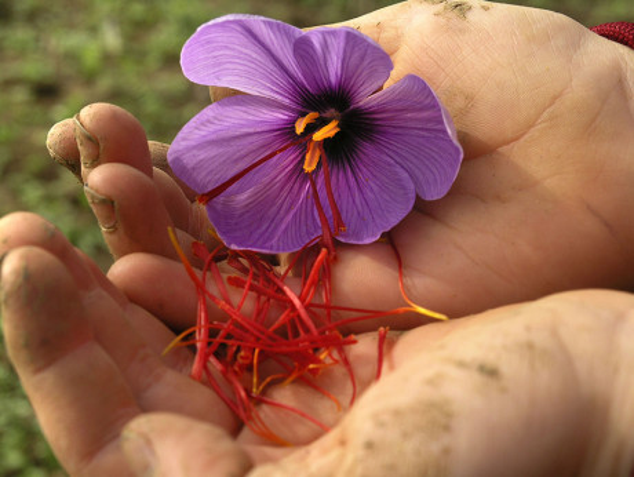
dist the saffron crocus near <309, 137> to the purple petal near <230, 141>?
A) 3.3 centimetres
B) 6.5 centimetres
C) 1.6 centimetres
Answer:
C)
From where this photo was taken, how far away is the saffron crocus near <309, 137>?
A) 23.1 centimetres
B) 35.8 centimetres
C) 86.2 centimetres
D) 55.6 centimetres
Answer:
A)
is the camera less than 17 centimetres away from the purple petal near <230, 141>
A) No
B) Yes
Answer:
A)
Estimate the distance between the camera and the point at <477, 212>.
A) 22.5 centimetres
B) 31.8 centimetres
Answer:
A)
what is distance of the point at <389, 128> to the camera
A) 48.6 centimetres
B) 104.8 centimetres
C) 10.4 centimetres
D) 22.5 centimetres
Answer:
D)
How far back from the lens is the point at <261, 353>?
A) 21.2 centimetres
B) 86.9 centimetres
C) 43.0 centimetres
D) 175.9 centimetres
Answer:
A)
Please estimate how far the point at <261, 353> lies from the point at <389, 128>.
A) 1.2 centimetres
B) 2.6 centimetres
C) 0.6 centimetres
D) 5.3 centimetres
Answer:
D)
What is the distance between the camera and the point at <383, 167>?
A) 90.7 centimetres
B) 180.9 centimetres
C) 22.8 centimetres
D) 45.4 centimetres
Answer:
C)
